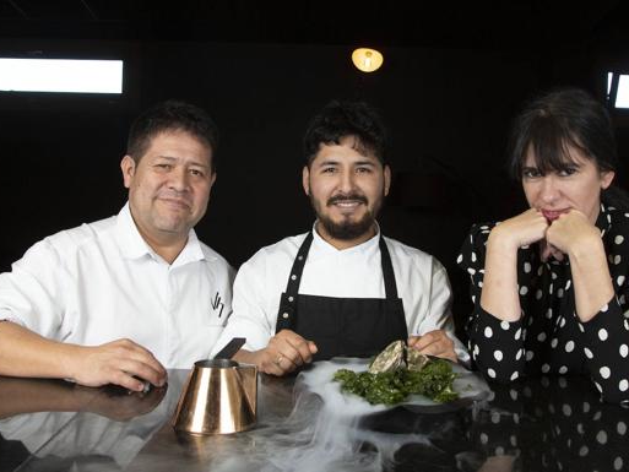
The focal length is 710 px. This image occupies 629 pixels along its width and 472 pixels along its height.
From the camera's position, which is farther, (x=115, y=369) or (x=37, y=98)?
(x=37, y=98)

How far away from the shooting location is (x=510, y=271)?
3.63 ft

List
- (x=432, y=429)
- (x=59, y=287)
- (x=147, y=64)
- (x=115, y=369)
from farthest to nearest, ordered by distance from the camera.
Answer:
(x=147, y=64) > (x=59, y=287) > (x=115, y=369) > (x=432, y=429)

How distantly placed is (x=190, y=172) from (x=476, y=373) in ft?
2.30

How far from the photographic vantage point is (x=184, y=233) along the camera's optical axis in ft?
4.91

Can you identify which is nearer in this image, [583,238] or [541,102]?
[583,238]

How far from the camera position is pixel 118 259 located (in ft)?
4.83

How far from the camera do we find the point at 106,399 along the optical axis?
92 cm

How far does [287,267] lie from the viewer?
1505 mm

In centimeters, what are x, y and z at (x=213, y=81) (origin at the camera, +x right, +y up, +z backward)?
(-33, 51, -234)

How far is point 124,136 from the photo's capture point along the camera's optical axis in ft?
7.75

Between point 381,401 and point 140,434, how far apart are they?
29 centimetres

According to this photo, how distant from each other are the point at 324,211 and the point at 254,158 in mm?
923

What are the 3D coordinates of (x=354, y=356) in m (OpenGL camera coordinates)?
(0.08, -0.24, -1.42)

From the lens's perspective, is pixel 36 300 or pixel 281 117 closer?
pixel 36 300

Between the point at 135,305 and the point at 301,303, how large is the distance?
336 millimetres

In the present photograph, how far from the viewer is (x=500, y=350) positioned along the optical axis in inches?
42.9

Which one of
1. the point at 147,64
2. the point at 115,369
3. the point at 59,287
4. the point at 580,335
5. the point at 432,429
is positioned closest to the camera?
the point at 432,429

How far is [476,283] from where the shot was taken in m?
1.26

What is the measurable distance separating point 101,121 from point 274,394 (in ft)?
5.45

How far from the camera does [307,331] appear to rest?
1.43m

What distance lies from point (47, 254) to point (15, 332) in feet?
1.04

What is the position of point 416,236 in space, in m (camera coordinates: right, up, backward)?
(0.34, 0.00, -2.38)
